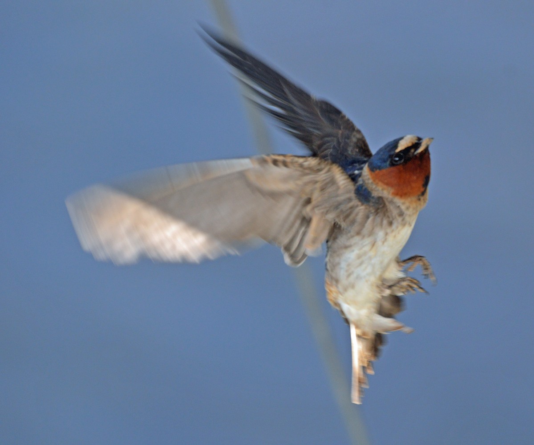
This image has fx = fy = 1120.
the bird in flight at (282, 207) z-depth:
51.5 centimeters.
